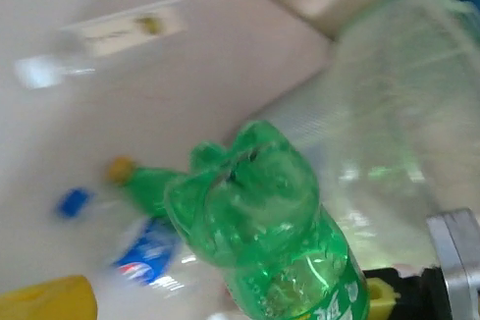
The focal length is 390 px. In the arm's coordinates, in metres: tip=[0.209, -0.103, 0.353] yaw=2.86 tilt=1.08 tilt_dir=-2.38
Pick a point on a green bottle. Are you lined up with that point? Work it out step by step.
Green bottle: at (247, 212)
Where the gripper would land if lowered vertically: (17, 314)
Offset right in the picture ≈ 0.018 m
Offset up in the picture ≈ 0.031 m
Picture right, in the arm's axes = (cos(yaw), sin(yaw)) = (cos(2.86), sin(2.86)) = (-0.961, 0.278)
Picture up, in the arm's axes = (-sin(yaw), cos(yaw)) = (-0.278, -0.961)
Move = offset right · picture right + offset up · picture up = 0.018 · (-0.961, 0.278) + 0.031 · (-0.278, -0.961) = (-0.026, -0.025) m
New position = tip + move = (0.209, -0.103) + (-0.026, -0.025) = (0.183, -0.128) m
Distance to move = √((-0.026)² + (-0.025)²) = 0.036 m
Lined up (within 0.02 m)? 0.036 ≥ 0.02, so no
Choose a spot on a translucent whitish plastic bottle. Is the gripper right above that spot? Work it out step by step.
Translucent whitish plastic bottle: at (140, 244)
Where the gripper would land if lowered vertically: (17, 314)
Offset right in the picture ≈ 0.077 m
Offset up in the picture ≈ 0.060 m
Picture right, in the arm's axes = (cos(yaw), sin(yaw)) = (cos(2.86), sin(2.86)) = (-0.961, 0.278)
Picture up, in the arm's axes = (-sin(yaw), cos(yaw)) = (-0.278, -0.961)
Move = offset right · picture right + offset up · picture up = 0.077 · (-0.961, 0.278) + 0.060 · (-0.278, -0.961) = (-0.091, -0.036) m
New position = tip + move = (0.209, -0.103) + (-0.091, -0.036) = (0.118, -0.139) m
Distance to move = √((-0.091)² + (-0.036)²) = 0.098 m
Lined up (within 0.02 m)? 0.098 ≥ 0.02, so no
